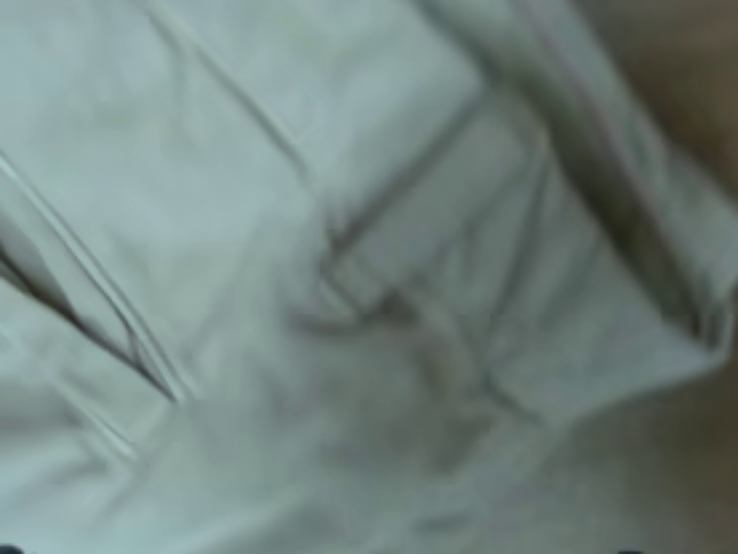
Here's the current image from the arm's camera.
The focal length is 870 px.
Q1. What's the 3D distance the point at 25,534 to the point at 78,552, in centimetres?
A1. About 1.9 cm.

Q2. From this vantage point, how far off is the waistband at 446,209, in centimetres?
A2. About 22.7 cm.

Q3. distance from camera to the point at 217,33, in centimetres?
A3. About 22.5 cm.

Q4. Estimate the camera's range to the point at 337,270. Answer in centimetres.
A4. About 23.5 cm.

